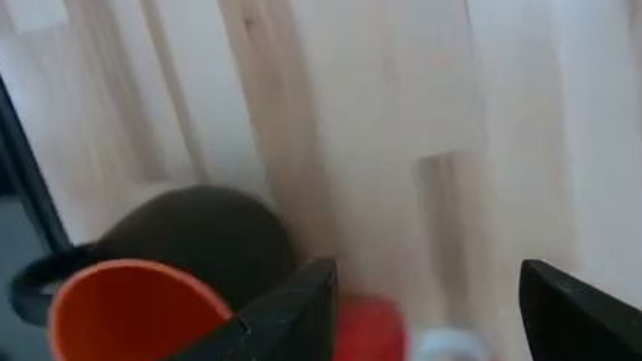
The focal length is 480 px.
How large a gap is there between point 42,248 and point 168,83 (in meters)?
0.15

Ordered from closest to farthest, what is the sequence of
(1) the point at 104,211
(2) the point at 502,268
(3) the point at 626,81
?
(3) the point at 626,81
(2) the point at 502,268
(1) the point at 104,211

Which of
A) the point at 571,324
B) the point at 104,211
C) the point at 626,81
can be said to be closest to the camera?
the point at 571,324

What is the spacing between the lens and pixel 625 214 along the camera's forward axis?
0.26m

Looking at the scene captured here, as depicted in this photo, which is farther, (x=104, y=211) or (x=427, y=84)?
(x=104, y=211)

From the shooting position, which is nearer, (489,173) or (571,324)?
(571,324)

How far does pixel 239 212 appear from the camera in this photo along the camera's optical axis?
0.27 meters

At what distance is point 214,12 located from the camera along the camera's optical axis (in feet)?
0.91

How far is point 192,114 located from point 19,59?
10.6 cm

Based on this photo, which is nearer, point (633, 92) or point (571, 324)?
point (571, 324)

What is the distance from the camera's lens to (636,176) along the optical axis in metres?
0.26

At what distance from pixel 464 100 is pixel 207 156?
15.7 centimetres

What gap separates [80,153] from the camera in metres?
0.32

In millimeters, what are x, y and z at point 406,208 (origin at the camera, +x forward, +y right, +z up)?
(287, 52, -17)

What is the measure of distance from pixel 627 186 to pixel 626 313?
0.757 ft

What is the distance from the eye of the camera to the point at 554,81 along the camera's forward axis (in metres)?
0.25

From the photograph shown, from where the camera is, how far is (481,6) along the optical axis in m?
0.25

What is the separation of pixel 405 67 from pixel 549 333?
0.20 m

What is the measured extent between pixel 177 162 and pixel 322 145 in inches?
3.57

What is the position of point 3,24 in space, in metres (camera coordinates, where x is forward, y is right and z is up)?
(0.303, -0.181, 0.090)

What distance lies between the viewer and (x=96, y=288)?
221 mm

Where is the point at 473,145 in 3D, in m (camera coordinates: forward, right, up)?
(0.270, 0.088, 0.021)

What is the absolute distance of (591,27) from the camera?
0.790 ft
